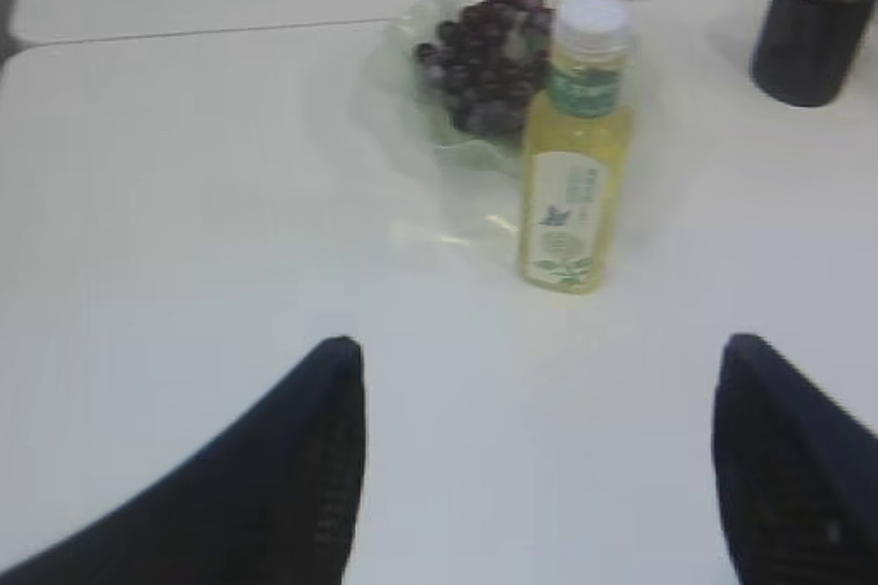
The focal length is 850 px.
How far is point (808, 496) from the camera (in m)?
0.086
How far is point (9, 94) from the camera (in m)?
0.669
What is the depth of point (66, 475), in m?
0.458
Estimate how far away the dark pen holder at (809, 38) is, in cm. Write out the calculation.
Real size: about 7.5 cm
Opposite edges: (766, 17), (857, 44)
Size in pixels = sqrt((857 - 766)^2 + (44 - 17)^2) = 95 px
Depth = focal length * real size / size in pixels = 850 * 7.5 / 95 = 67.1 cm
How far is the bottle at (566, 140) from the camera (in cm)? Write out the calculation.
Real size: about 5.7 cm
Opposite edges: (527, 134), (625, 151)
Size in pixels = sqrt((625 - 527)^2 + (151 - 134)^2) = 99 px
Depth = focal length * real size / size in pixels = 850 * 5.7 / 99 = 48.9 cm
